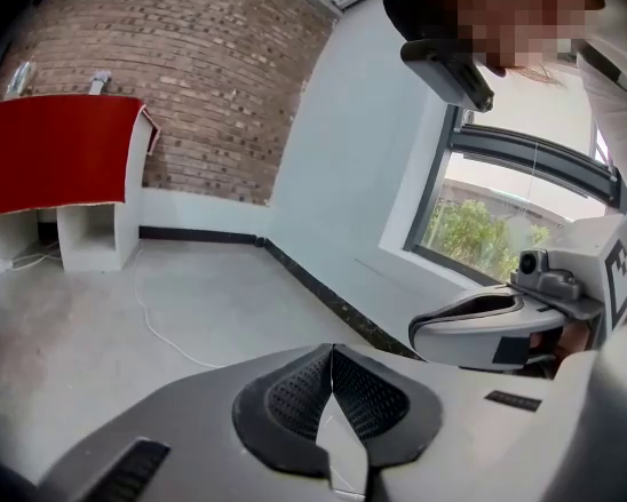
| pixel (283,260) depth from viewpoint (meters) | 1.25 |
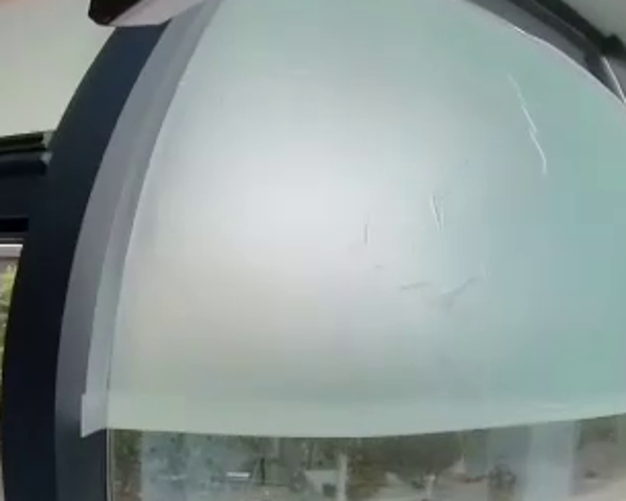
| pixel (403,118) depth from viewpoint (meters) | 0.61 |
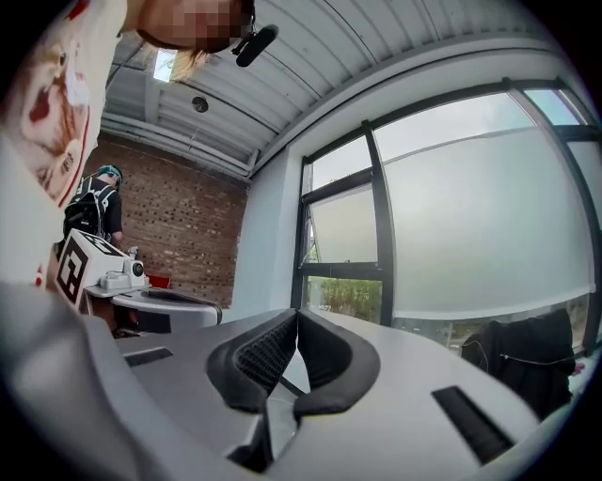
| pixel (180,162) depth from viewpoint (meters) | 1.74 |
